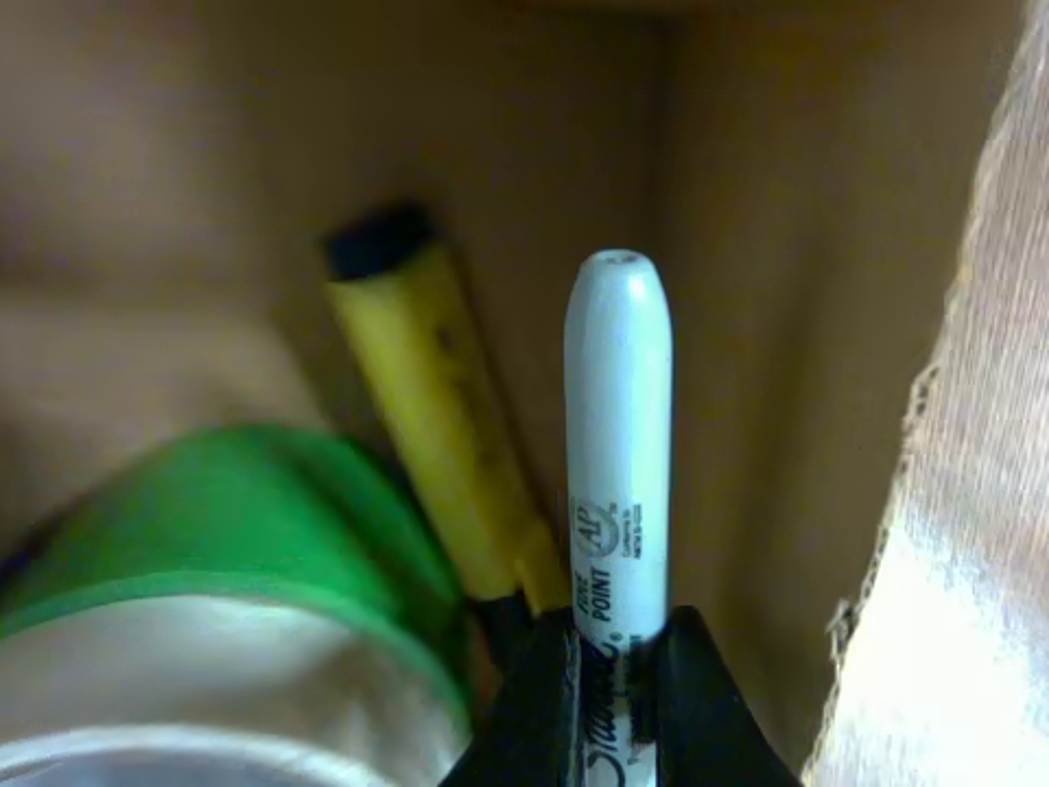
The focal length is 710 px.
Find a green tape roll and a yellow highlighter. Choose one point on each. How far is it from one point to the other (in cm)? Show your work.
Green tape roll: at (217, 571), depth ≈ 11.4 cm
Yellow highlighter: at (438, 394), depth ≈ 13.9 cm
Gap in the image plane ≈ 4.1 cm
Depth gap = 13.9 − 11.4 = 2.5 cm
Total distance = √(gap in the image plane² + depth gap²) = √(4.1² + 2.5²) = 4.8 cm
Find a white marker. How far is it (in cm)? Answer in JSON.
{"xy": [619, 438], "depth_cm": 7.6}
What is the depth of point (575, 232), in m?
0.150
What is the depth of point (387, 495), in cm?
15.3
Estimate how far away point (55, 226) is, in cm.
13.0
